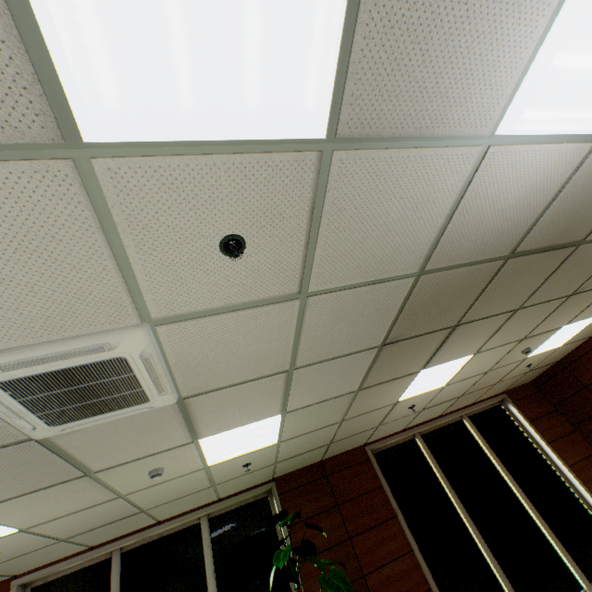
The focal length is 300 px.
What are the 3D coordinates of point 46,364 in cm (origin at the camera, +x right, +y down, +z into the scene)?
(-139, 38, 165)

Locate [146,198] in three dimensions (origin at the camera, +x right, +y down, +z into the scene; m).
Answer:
(-0.64, -0.42, 1.26)

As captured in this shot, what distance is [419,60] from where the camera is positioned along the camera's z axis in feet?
4.08

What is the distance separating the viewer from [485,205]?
6.77 ft

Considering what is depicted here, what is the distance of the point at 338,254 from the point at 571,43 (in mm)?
1497

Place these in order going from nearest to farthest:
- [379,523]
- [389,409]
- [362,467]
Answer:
[389,409], [379,523], [362,467]

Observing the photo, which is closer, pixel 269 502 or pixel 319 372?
pixel 319 372

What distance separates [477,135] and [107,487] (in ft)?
15.2

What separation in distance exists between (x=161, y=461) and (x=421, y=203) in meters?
3.60

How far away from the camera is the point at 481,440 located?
6.66 m

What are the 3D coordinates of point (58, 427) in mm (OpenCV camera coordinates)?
(-1685, 936, 2102)

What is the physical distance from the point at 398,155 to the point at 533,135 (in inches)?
37.4

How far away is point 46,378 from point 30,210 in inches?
42.8

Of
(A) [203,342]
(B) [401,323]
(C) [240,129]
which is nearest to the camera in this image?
(C) [240,129]

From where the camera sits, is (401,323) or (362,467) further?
(362,467)

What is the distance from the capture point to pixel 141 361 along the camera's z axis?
6.23 feet

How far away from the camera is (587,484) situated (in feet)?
20.1

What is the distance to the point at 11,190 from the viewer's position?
108 cm

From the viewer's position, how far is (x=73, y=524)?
12.3ft

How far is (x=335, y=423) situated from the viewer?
4.51 m

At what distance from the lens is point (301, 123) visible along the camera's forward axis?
126cm

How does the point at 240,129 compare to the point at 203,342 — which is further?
the point at 203,342

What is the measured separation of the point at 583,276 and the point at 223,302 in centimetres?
441
